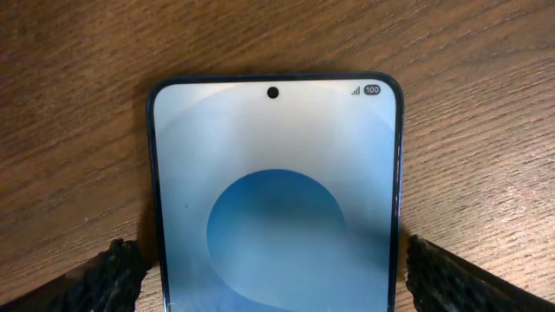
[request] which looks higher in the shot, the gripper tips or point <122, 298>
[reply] The gripper tips.
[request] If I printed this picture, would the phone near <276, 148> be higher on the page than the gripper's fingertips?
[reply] Yes.
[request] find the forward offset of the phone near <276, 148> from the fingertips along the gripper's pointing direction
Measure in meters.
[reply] Approx. 0.009 meters.
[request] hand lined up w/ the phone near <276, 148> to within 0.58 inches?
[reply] no
